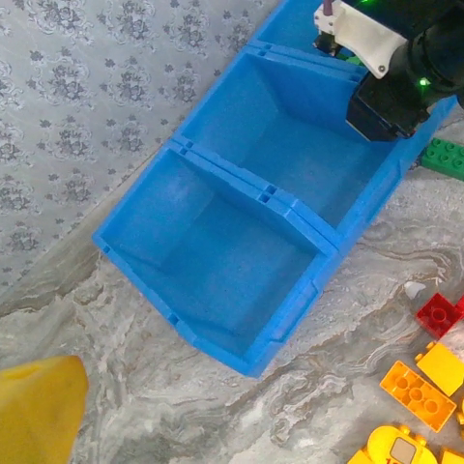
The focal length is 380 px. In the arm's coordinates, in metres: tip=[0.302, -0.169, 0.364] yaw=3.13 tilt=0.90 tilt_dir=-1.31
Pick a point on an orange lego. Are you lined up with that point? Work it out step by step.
Orange lego: at (433, 408)
Where the gripper would land if lowered straight down: (379, 393)
Offset right in the picture ≈ 0.049 m
Offset up in the picture ≈ -0.014 m
Picture right, in the arm's axes = (cos(yaw), sin(yaw)) = (cos(3.13), sin(3.13)) = (-1.000, 0.012)
Picture up, in the arm's axes = (-sin(yaw), cos(yaw)) = (-0.012, -1.000)
Move = offset right × picture right + offset up × picture up = 0.049 × (-1.000, 0.012) + (-0.014) × (-0.012, -1.000) = (-0.049, 0.015) m
Target = tip + move = (0.302, -0.169) + (-0.049, 0.015) = (0.253, -0.154) m
Distance to move = √((-0.049)² + 0.015²) = 0.051 m
Lined up (within 0.02 m)? 0.051 ≥ 0.02, so no
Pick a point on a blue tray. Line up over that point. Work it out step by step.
Blue tray: at (231, 232)
Where the gripper would land if lowered straight down: (379, 393)
Offset right in the picture ≈ -0.168 m
Offset up in the picture ≈ 0.197 m
Picture right, in the arm's axes = (cos(yaw), sin(yaw)) = (cos(3.13), sin(3.13)) = (-1.000, 0.012)
Picture up, in the arm's axes = (-sin(yaw), cos(yaw)) = (-0.012, -1.000)
Move = offset right × picture right + offset up × picture up = -0.168 × (-1.000, 0.012) + 0.197 × (-0.012, -1.000) = (0.166, -0.199) m
Target = tip + move = (0.302, -0.169) + (0.166, -0.199) = (0.468, -0.368) m
Distance to move = √(0.166² + (-0.199)²) = 0.259 m
Lined up before the move (within 0.02 m)? 0.259 ≥ 0.02, so no
